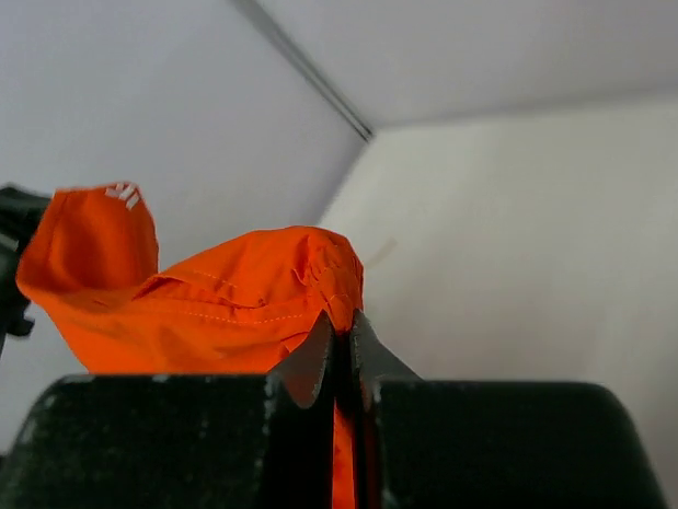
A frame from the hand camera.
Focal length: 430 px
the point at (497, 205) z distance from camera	673 mm
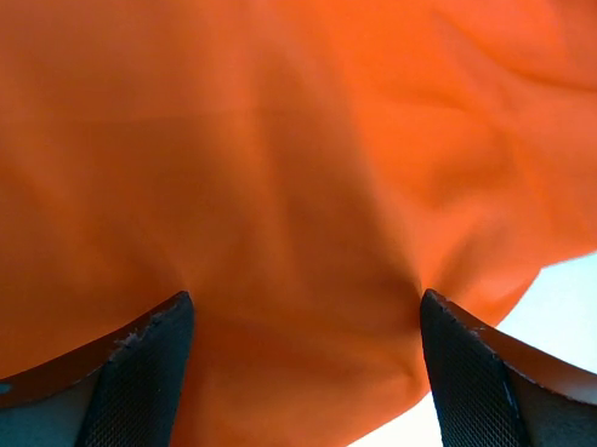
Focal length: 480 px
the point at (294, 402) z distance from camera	146 mm
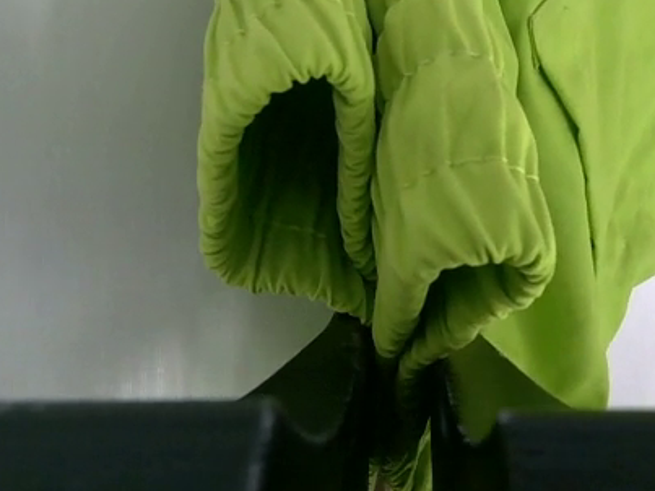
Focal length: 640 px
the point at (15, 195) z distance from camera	124 mm
